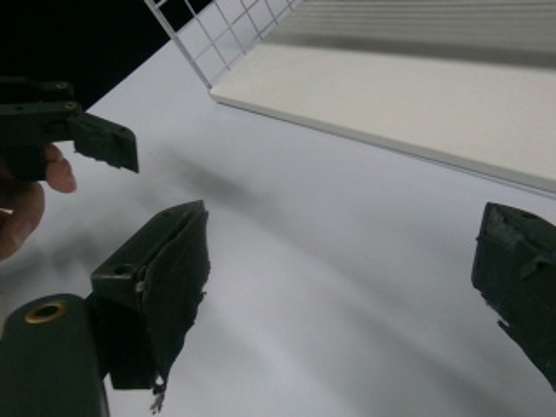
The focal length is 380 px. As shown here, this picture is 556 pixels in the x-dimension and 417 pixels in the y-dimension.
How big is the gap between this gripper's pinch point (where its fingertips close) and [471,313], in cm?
9.4

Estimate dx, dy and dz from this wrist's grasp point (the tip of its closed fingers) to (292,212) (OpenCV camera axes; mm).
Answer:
(-7, -4, 134)

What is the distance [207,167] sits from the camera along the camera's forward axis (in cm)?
31.8

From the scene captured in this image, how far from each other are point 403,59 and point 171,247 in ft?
0.82

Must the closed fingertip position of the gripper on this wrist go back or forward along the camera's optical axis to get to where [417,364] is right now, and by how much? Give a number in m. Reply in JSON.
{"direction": "forward", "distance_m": 0.048}

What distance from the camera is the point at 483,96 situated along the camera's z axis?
8.46 inches

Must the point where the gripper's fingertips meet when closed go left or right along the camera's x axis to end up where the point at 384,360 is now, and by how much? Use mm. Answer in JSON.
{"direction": "right", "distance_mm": 32}

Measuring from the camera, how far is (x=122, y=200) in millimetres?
344

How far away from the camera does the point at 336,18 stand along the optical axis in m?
0.35

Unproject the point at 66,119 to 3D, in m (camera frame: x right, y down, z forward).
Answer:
(-0.113, -0.048, 0.211)

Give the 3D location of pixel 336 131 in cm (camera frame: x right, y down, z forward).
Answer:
(4.1, -5.5, 26.5)

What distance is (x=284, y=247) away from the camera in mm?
231

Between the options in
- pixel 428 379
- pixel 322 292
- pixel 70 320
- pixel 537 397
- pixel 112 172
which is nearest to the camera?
pixel 70 320

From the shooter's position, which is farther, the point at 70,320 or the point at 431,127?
the point at 431,127

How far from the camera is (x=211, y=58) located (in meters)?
0.45

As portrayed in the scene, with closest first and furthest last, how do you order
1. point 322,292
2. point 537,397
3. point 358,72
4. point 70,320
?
point 70,320
point 537,397
point 322,292
point 358,72

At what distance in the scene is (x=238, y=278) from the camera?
0.23 metres

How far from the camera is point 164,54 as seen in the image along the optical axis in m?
0.53

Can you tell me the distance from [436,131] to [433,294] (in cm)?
9.8

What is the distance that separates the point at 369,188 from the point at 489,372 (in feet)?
0.39

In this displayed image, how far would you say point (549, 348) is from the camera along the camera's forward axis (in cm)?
7.0

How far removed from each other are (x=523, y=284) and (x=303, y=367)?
0.13 metres

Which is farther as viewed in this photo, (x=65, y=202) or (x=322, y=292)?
(x=65, y=202)

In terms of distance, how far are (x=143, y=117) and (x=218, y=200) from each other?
0.668ft

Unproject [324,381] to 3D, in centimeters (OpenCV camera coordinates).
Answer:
(2.1, 8.0, 17.3)

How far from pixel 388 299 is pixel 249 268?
0.289 feet

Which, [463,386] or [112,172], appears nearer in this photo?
[463,386]
